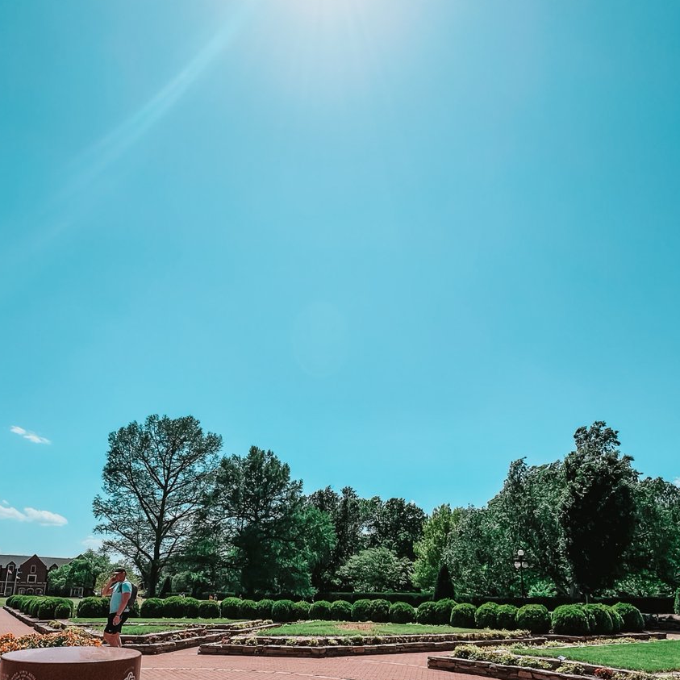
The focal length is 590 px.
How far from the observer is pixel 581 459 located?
31751 mm

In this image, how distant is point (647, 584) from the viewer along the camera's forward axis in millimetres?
31637

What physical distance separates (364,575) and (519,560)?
93.2ft

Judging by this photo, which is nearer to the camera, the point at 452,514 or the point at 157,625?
the point at 157,625

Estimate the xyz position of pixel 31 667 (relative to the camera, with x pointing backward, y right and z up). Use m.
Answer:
(-5.30, -2.91, -3.12)

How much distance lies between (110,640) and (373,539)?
188 feet

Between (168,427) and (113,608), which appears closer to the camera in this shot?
(113,608)

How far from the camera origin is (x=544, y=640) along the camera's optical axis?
1753cm

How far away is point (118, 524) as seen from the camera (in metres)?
39.2

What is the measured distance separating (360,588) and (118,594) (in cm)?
4092

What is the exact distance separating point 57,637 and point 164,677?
342 cm

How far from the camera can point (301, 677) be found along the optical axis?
1132 cm

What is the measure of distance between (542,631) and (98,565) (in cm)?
5688

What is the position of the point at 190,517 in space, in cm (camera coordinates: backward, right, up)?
(-4050, -1051, -1266)

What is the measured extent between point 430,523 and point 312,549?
12.7 metres

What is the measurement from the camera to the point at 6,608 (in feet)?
125

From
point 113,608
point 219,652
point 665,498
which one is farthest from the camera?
point 665,498

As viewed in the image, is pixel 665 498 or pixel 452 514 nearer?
pixel 665 498

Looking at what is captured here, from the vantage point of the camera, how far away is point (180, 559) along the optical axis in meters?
38.6

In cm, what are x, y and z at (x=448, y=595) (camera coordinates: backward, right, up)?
(-3054, 570, -1360)

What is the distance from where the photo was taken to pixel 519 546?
29.3 meters

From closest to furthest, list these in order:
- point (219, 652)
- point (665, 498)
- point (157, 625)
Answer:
point (219, 652), point (157, 625), point (665, 498)

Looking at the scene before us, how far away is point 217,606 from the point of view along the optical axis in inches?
994
